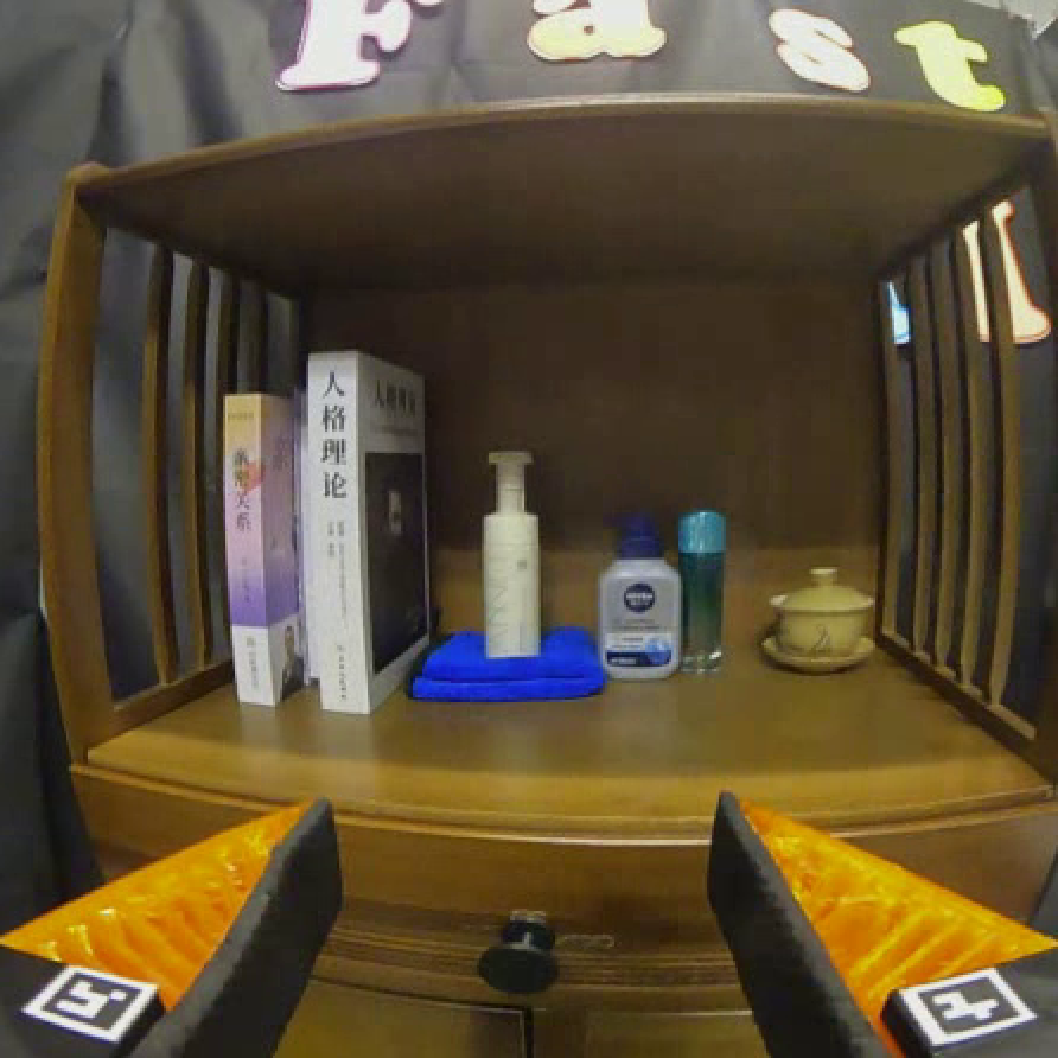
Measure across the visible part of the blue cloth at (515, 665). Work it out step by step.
Real size ≈ 12.3 cm
Edge pixels: (419, 670), (597, 661)
Apparent size = sqrt((597 - 419)^2 + (670 - 661)^2) = 178 px
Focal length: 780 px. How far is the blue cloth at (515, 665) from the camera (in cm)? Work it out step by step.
Distance = focal length * real size / apparent size = 780 * 12.3 / 178 = 53.9 cm
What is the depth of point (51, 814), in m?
0.799
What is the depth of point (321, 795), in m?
0.363
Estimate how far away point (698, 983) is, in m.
0.320
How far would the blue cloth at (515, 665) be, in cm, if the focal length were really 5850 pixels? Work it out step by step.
Distance = focal length * real size / apparent size = 5850 * 12.3 / 178 = 404.2 cm
